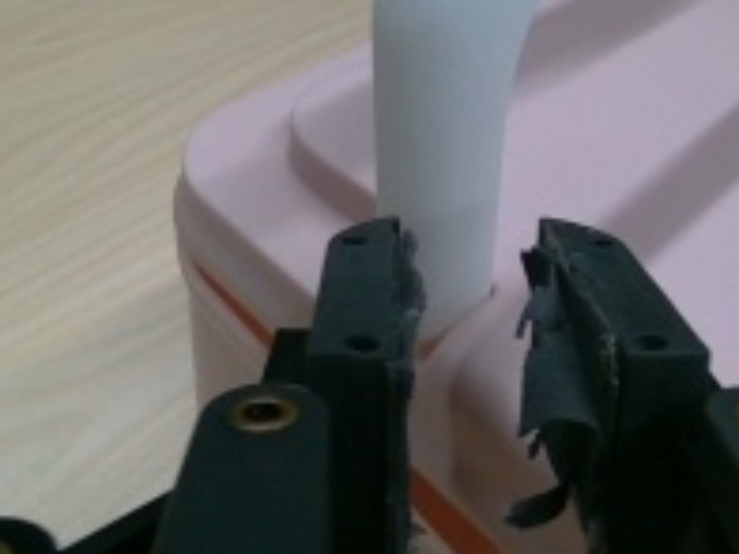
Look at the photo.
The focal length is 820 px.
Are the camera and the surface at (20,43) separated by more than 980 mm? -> No
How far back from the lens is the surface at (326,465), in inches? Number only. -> 2.6
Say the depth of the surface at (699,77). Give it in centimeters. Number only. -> 18.8
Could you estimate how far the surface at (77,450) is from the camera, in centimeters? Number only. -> 28.3
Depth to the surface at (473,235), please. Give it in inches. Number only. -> 4.5
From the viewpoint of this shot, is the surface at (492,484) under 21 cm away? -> Yes
